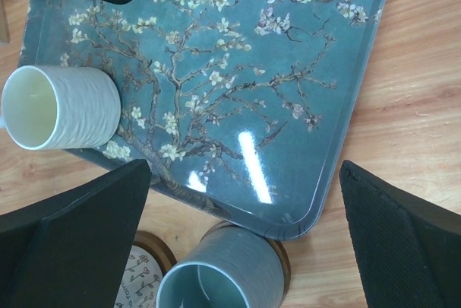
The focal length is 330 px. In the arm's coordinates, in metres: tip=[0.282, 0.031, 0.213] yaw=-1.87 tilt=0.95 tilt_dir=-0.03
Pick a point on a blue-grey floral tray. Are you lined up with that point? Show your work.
Blue-grey floral tray: pixel (233, 61)
Going straight down, the gripper lands at: (313, 149)
Offset right in the picture ≈ -0.085 m
Offset up in the picture ≈ 0.093 m
Picture right, in the arm's axes = (cos(yaw), sin(yaw)) = (cos(-1.87), sin(-1.87)) = (-0.295, -0.956)
Picture up, in the arm's axes = (-sin(yaw), cos(yaw)) = (0.956, -0.295)
Move = offset right × picture right + offset up × picture up = -0.085 × (-0.295, -0.956) + 0.093 × (0.956, -0.295) = (0.114, 0.054) m
New position = tip + move = (0.282, 0.031) + (0.114, 0.054) = (0.396, 0.085) m
Length of the move = √(0.114² + 0.054²) = 0.126 m
Lined up (within 0.02 m)? 0.126 ≥ 0.02, so no
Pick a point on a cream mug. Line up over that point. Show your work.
Cream mug: pixel (61, 100)
Going straight down, the gripper lands at: (313, 149)
Offset right in the picture ≈ -0.241 m
Offset up in the picture ≈ 0.047 m
Picture right, in the arm's axes = (cos(yaw), sin(yaw)) = (cos(-1.87), sin(-1.87)) = (-0.295, -0.956)
Picture up, in the arm's axes = (-sin(yaw), cos(yaw)) = (0.956, -0.295)
Move = offset right × picture right + offset up × picture up = -0.241 × (-0.295, -0.956) + 0.047 × (0.956, -0.295) = (0.116, 0.217) m
New position = tip + move = (0.282, 0.031) + (0.116, 0.217) = (0.398, 0.248) m
Length of the move = √(0.116² + 0.217²) = 0.246 m
Lined up before moving (within 0.02 m)? 0.246 ≥ 0.02, so no
